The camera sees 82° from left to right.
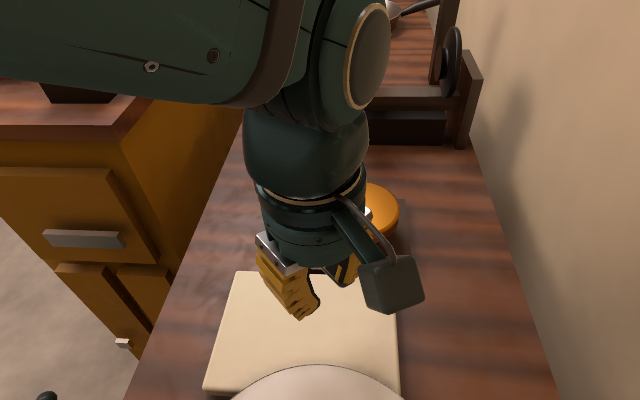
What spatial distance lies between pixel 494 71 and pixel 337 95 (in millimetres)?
669

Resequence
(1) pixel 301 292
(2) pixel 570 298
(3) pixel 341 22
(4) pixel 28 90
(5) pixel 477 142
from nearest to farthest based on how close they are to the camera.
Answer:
(3) pixel 341 22 → (1) pixel 301 292 → (2) pixel 570 298 → (4) pixel 28 90 → (5) pixel 477 142

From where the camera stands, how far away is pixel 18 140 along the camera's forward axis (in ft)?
1.548

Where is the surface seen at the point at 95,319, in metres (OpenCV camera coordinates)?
(-0.824, 0.439, 1.354)

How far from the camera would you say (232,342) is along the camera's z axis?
0.363 metres

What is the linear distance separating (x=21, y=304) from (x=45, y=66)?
1.782m

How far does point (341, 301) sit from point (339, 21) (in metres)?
0.307

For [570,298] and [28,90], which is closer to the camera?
[570,298]

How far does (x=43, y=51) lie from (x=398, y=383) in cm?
34.5

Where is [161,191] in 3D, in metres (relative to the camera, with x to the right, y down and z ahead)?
(-0.257, -0.014, 0.598)

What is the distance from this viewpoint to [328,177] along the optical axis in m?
0.187

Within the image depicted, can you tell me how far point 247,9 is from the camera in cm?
10.2

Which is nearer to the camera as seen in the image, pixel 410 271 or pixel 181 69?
pixel 181 69

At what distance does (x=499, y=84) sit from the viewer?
674mm

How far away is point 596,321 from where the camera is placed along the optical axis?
0.390 metres

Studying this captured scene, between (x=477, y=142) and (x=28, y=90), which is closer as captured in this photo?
(x=28, y=90)

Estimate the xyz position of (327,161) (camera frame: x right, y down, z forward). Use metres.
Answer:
(0.004, -0.019, 0.181)

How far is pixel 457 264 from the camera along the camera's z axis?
43.6cm

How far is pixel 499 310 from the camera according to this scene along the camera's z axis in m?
0.392

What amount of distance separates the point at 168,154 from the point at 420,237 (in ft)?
1.402

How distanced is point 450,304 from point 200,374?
0.267 metres

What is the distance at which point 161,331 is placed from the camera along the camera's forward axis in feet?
1.294

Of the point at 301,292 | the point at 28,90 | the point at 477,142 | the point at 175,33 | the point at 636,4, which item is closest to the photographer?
the point at 175,33
